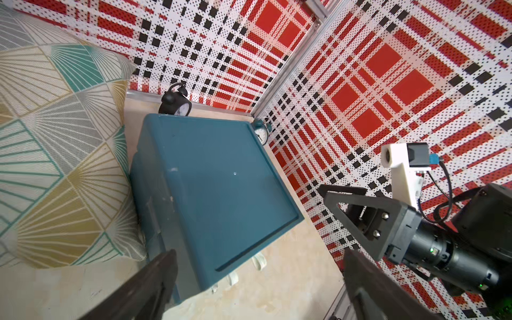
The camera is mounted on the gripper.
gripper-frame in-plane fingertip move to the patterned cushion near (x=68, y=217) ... Left 229 mm, down 69 mm
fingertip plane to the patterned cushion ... 101 mm
